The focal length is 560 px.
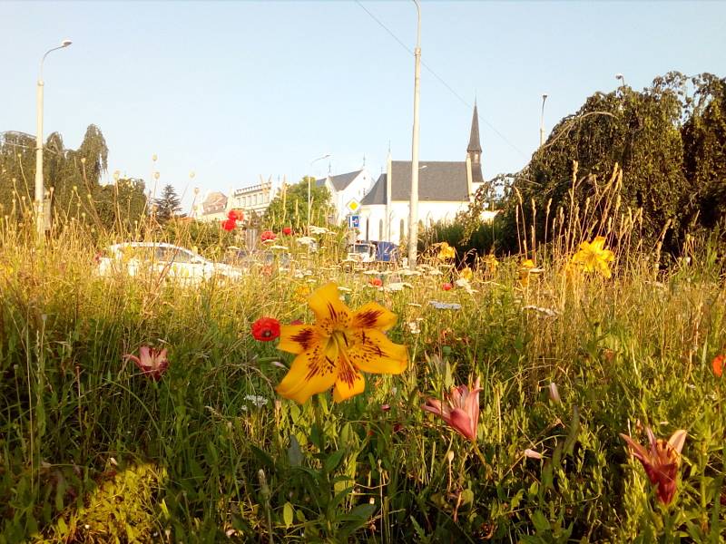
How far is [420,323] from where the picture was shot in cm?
304

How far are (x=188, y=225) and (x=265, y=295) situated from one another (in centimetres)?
67

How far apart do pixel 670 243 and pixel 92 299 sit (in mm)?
7458

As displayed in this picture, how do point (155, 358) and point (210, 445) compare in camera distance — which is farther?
point (155, 358)

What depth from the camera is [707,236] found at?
623cm

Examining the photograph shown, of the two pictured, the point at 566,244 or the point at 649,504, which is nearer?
the point at 649,504

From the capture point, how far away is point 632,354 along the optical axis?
1692 mm

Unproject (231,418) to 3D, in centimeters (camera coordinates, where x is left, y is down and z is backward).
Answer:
(42, 47, -178)

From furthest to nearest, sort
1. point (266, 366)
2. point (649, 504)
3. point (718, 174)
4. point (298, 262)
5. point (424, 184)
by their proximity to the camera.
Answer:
point (424, 184) > point (718, 174) > point (298, 262) > point (266, 366) > point (649, 504)

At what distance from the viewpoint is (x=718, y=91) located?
7.64 m

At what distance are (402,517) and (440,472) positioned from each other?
153 millimetres

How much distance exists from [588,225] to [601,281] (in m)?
1.55

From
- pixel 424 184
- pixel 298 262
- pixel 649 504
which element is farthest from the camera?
pixel 424 184

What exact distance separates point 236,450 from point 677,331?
1.76 m

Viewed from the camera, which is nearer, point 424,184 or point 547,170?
point 547,170

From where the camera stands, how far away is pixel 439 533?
4.20 ft

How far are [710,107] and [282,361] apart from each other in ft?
26.2

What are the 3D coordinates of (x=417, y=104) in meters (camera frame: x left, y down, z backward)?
(-1.25, -3.83, -12.81)

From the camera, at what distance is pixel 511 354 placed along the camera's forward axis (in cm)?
237

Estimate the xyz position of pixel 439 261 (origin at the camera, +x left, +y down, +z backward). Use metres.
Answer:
(-0.85, -0.12, -6.25)

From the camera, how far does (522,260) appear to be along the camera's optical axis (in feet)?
13.0

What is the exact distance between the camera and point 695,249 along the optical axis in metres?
4.78

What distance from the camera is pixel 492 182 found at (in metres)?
8.55
